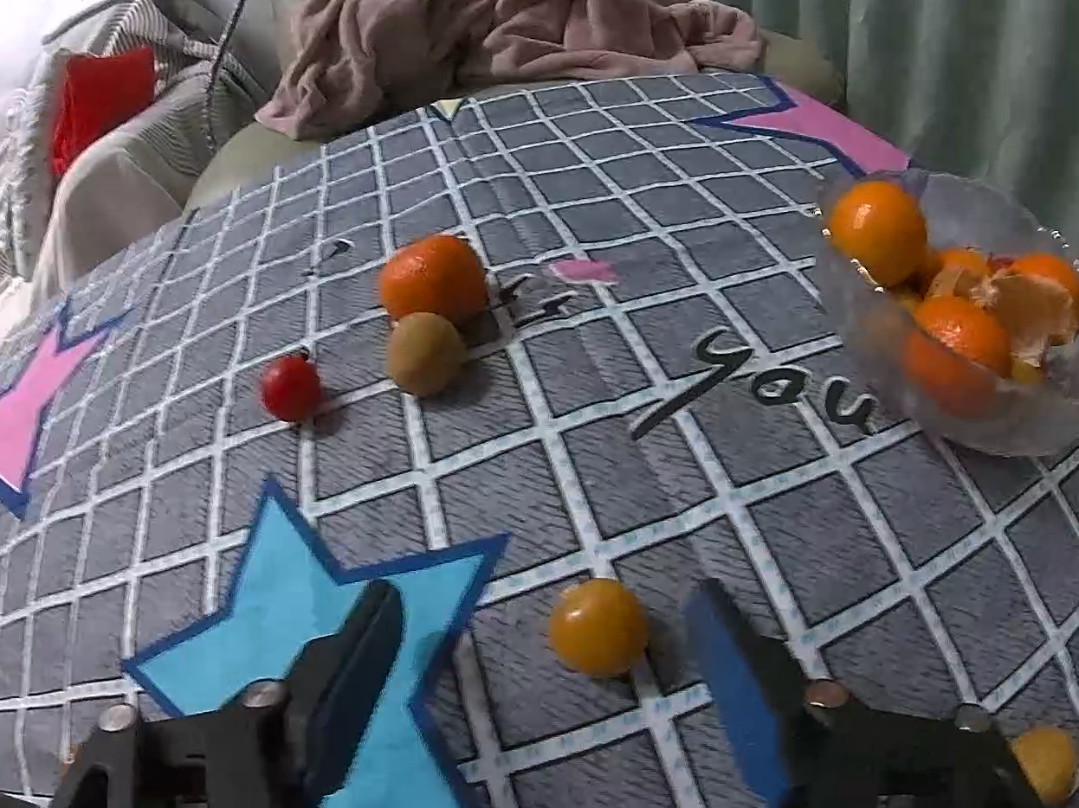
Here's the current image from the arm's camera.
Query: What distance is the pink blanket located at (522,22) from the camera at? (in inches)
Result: Around 21.6 in.
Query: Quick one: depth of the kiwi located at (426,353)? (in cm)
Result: Approximately 16.3 cm.
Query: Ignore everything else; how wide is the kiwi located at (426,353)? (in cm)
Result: That'd be about 2.6 cm.
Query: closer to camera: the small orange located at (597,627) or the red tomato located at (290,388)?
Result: Looks like the small orange.
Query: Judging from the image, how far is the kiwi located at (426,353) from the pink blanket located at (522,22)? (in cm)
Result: Around 66.8 cm.
